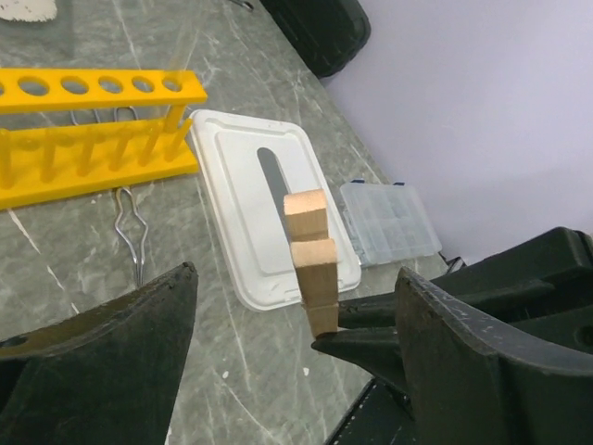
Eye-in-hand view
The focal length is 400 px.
What is the forward (approach-axis) distance from the jaw tips to the yellow test-tube rack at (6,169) in centimetres? A rough figure will do. Answer in a sentence. The axial distance from the jaws to the yellow test-tube rack is 16 cm.
What left-right shift would put the TCP in line with the yellow test-tube rack in centimetres? A rough figure will do. Answer in a sentence. Centering the tool tip on the yellow test-tube rack calls for a sideways translation of 25 cm to the left.
